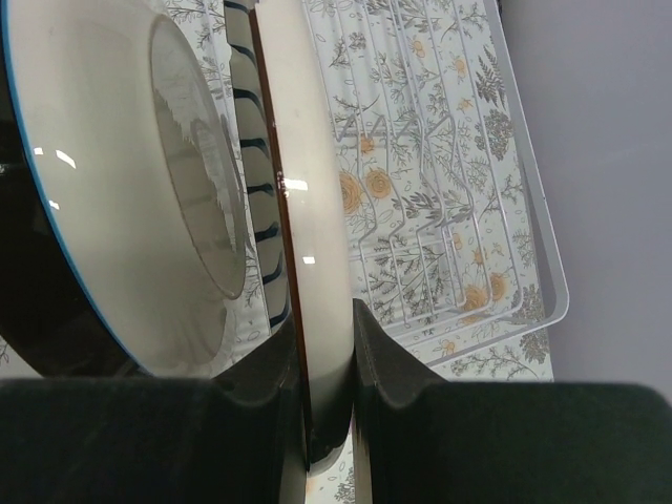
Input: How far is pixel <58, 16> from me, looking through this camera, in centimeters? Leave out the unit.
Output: 11.1
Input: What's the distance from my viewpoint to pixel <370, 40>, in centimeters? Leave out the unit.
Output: 39.6
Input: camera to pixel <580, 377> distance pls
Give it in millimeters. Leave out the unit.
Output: 485
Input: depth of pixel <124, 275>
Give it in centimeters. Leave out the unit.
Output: 12.4
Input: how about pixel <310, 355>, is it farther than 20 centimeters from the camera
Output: no
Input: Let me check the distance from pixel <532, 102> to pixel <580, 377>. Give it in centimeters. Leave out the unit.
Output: 33.8
